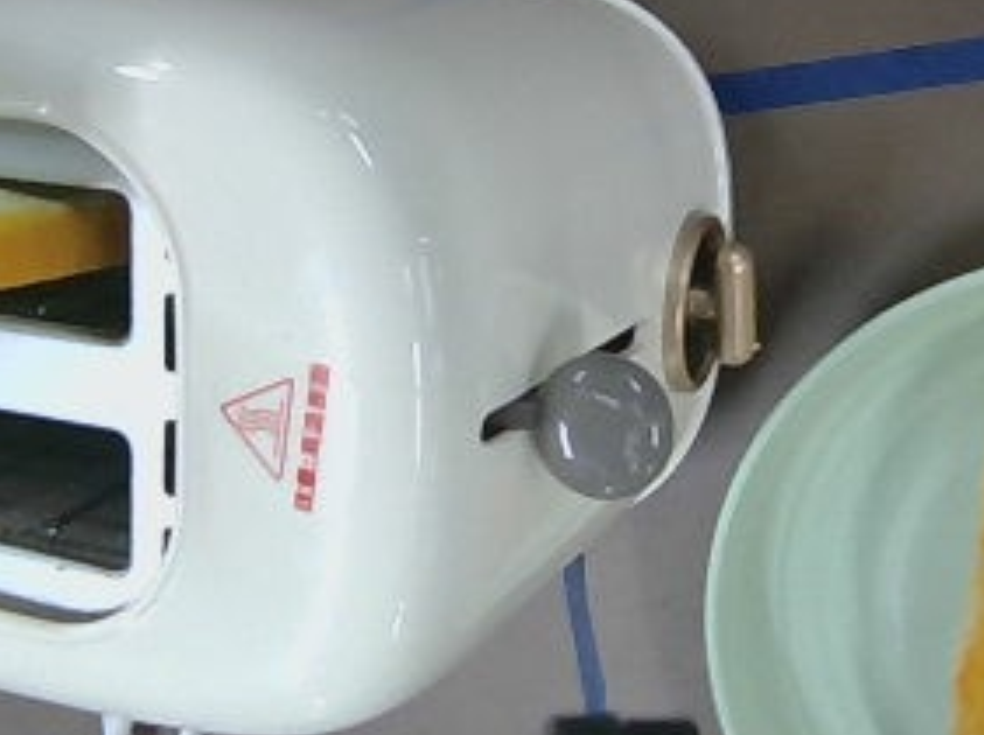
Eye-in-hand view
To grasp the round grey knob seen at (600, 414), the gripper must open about 24 millimetres.
